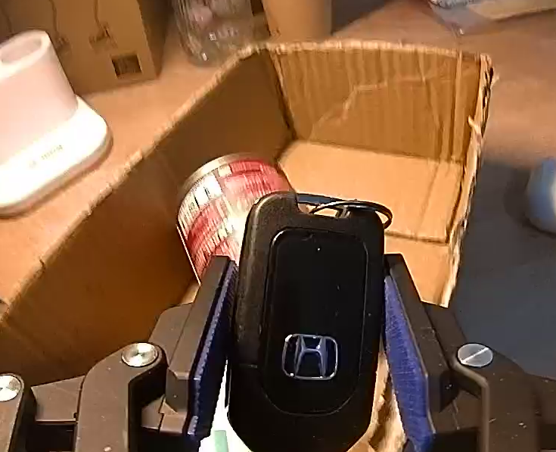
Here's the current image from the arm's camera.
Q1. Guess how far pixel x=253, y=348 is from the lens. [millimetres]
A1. approximately 103 millimetres

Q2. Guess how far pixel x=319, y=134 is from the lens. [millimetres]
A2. approximately 262 millimetres

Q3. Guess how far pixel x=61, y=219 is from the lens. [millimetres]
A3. approximately 261 millimetres

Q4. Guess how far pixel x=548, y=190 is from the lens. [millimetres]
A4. approximately 199 millimetres

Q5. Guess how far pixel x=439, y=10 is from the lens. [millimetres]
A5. approximately 361 millimetres

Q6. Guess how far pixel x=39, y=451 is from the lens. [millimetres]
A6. approximately 71 millimetres

